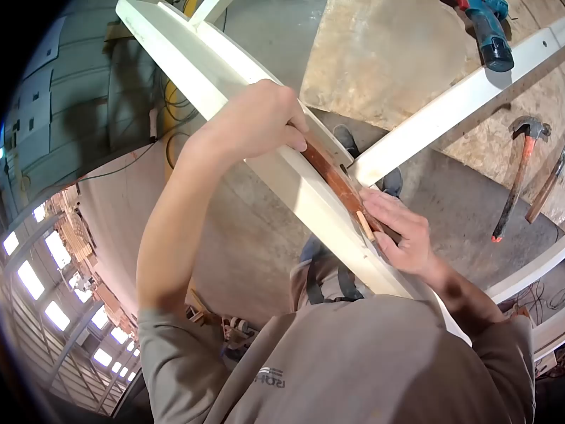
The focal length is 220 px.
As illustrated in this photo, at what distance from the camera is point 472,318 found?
9.13 inches

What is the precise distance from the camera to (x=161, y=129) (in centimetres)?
165.9

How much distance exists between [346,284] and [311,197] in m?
0.23

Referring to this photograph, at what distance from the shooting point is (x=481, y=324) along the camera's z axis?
0.21 metres

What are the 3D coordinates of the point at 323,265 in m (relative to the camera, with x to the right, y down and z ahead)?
(0.099, 0.132, 0.522)

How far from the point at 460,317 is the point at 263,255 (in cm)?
168.8

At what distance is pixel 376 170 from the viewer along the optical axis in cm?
31.7

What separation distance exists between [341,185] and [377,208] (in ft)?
0.19

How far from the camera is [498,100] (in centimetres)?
18.6

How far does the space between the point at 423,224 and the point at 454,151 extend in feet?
0.49

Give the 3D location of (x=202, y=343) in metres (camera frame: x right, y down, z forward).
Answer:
(-0.114, 0.170, 0.237)

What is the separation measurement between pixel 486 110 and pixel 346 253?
33.9cm

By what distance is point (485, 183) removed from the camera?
2.957 ft

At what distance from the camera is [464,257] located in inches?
44.93

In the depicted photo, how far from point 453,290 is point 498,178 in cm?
22.6

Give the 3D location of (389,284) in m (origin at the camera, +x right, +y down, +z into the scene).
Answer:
(0.150, 0.105, 0.273)

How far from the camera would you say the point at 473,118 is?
0.23m

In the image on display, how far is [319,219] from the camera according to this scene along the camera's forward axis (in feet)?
0.88
